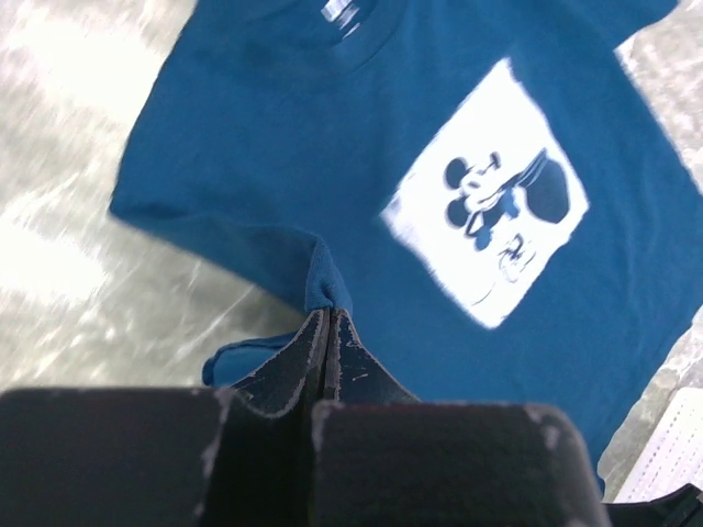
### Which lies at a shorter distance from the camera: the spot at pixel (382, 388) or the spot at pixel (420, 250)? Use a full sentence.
Of the spot at pixel (382, 388) and the spot at pixel (420, 250), the shallower in depth is the spot at pixel (382, 388).

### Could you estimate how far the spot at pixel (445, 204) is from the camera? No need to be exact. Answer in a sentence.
The distance between the camera and the spot at pixel (445, 204) comes out to 367 millimetres.

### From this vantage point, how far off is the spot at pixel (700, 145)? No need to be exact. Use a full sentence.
The camera sees the spot at pixel (700, 145) at a depth of 501 millimetres.

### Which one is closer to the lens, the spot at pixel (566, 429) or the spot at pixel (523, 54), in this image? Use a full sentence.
Of the spot at pixel (566, 429) and the spot at pixel (523, 54), the lower depth value goes to the spot at pixel (566, 429).

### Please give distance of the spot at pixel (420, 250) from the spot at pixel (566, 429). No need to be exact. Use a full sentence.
The spot at pixel (420, 250) and the spot at pixel (566, 429) are 337 millimetres apart.

